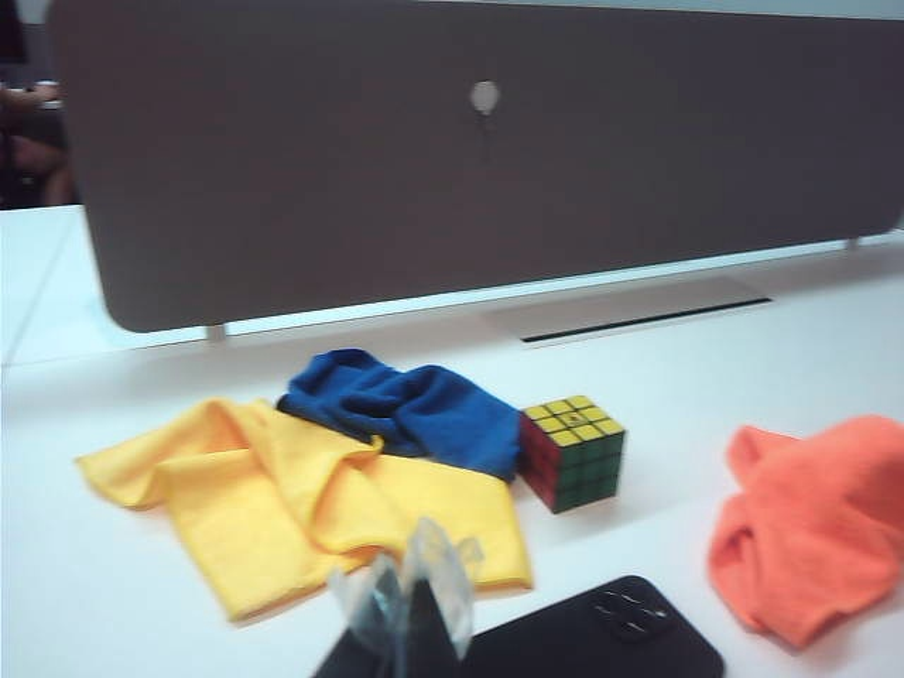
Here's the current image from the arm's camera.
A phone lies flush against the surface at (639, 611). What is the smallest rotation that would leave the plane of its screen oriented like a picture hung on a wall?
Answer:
88°.
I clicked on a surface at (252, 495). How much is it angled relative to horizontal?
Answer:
7°.
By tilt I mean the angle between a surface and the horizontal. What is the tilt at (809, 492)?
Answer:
47°.
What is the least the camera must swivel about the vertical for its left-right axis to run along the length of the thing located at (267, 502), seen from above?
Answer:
19°.
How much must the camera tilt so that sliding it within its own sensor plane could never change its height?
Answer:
65°.
